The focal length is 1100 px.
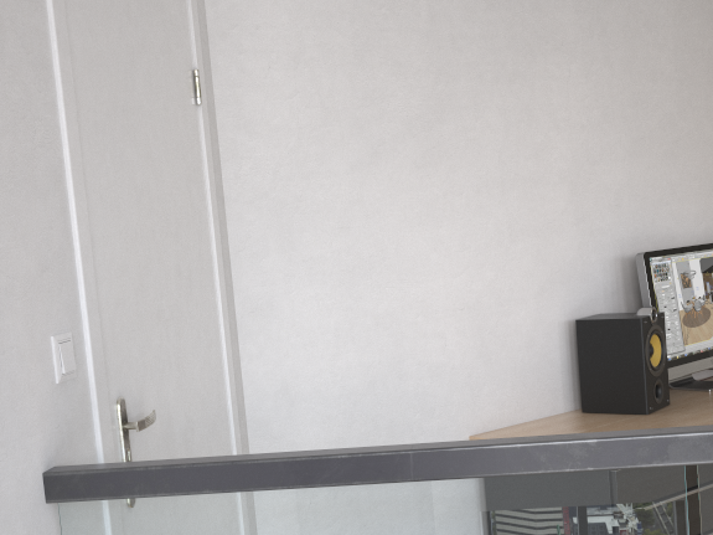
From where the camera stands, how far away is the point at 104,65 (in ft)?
7.22

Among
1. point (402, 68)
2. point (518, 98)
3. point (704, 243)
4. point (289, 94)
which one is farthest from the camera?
point (704, 243)

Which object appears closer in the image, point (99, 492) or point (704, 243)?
point (99, 492)

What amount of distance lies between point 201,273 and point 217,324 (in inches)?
6.7

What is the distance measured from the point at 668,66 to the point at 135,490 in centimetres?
314

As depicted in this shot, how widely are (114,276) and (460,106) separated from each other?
173 cm

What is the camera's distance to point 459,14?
3581 mm

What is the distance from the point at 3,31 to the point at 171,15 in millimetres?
964

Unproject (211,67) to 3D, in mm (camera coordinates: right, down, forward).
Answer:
(-392, -539, 3025)

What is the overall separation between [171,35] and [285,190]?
631 millimetres

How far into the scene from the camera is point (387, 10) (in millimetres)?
3403

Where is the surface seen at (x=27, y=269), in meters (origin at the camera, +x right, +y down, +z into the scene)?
(-0.52, 0.00, 1.77)

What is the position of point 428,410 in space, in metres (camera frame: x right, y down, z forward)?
(0.23, 0.45, 3.46)

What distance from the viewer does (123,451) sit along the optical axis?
208cm

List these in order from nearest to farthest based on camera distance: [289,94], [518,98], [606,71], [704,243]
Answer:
1. [289,94]
2. [518,98]
3. [606,71]
4. [704,243]

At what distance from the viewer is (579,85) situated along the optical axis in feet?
12.9

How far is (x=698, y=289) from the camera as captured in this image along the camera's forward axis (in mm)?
4071

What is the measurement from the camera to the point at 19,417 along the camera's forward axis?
1.68 meters

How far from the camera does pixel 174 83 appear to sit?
2662mm

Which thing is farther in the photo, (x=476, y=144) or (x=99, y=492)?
(x=476, y=144)

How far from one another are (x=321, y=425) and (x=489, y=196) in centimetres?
98

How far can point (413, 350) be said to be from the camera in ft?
11.2

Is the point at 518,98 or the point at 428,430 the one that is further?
the point at 518,98
